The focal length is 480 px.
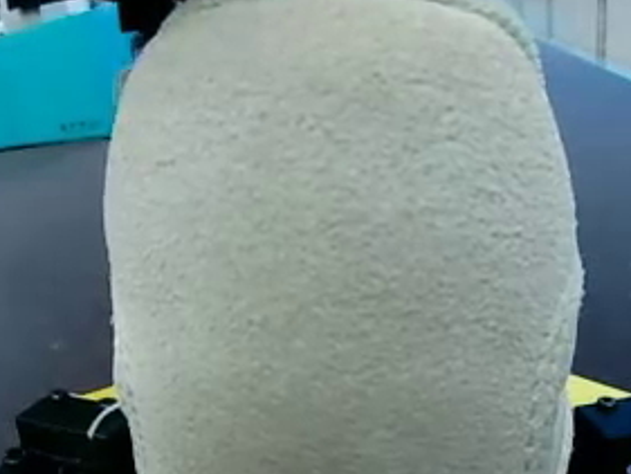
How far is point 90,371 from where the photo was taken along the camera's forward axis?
0.555ft

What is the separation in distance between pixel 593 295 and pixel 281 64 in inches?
7.15

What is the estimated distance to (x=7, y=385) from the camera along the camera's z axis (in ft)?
0.526

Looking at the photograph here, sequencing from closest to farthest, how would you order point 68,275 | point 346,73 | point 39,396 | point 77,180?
point 346,73
point 39,396
point 68,275
point 77,180

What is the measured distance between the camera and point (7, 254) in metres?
0.260

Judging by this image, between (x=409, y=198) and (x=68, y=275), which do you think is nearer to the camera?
(x=409, y=198)

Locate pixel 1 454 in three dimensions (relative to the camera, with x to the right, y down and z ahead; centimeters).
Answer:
(-11.2, 8.0, 12.9)

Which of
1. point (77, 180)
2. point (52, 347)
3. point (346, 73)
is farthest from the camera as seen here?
point (77, 180)

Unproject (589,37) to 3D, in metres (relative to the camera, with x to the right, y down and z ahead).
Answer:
(2.762, -1.989, 3.922)

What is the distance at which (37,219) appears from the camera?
1.008ft

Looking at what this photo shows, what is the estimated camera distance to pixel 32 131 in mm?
484

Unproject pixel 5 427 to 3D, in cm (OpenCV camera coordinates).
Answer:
(-11.7, 7.4, 14.0)

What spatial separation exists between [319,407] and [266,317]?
1.1 cm

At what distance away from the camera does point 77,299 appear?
0.213 m

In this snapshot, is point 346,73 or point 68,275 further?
point 68,275

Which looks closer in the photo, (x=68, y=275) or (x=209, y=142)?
(x=209, y=142)

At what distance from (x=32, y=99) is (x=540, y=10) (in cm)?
563.6

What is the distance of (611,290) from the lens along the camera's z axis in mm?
176

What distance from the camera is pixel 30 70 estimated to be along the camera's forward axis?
0.446 meters

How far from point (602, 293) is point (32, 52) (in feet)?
1.831

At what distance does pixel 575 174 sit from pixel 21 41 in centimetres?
55.7

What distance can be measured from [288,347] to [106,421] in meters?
0.049

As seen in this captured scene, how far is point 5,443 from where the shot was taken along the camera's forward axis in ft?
0.438
